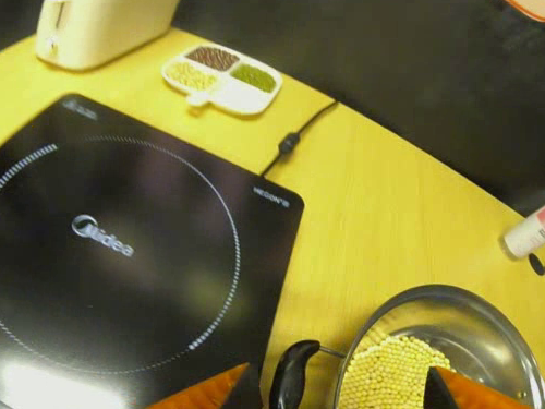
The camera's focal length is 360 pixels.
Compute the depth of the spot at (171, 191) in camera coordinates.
262 mm
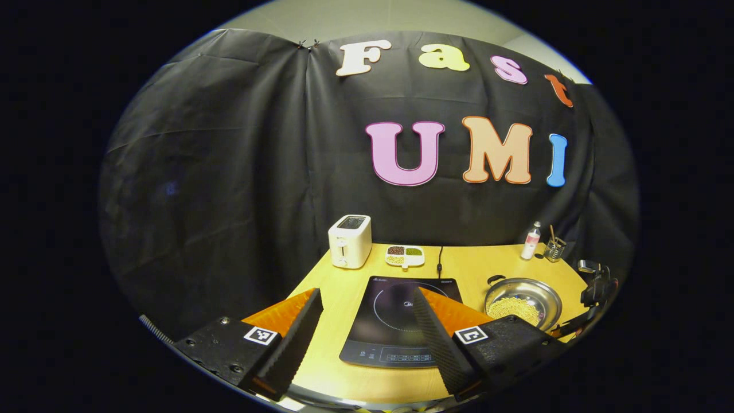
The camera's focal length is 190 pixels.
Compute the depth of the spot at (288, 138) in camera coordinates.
688 mm
